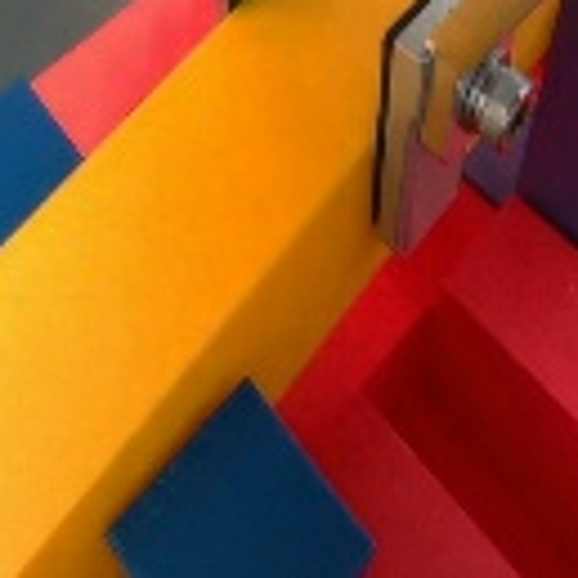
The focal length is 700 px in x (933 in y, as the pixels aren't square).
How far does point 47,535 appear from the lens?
9.5 centimetres

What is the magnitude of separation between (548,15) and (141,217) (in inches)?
4.07

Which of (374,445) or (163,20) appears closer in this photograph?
(374,445)

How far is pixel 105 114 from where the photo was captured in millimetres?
227

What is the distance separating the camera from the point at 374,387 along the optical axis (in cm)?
20.3

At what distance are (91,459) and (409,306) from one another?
4.84 inches

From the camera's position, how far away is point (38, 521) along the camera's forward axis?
96 millimetres

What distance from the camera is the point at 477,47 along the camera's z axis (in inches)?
4.05

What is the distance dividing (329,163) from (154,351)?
3.8 cm

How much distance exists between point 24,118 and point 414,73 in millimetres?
87

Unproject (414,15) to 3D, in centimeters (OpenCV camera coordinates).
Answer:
(2.0, -3.3, 11.1)

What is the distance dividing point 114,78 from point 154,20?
0.080ft

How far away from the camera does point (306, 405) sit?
0.191 meters

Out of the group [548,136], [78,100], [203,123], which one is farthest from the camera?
[78,100]

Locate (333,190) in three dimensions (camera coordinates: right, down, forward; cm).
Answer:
(0.7, -1.2, 11.6)

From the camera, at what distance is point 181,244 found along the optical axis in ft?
0.370

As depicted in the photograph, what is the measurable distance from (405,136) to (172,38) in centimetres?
14.9

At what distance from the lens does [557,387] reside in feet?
0.585

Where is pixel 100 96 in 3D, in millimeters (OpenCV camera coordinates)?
(-62, -48, 230)

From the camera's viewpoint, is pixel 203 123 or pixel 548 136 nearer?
pixel 203 123

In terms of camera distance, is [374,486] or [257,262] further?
[374,486]

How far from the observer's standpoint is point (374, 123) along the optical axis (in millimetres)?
121

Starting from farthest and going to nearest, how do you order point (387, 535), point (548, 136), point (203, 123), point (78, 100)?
point (78, 100), point (548, 136), point (387, 535), point (203, 123)
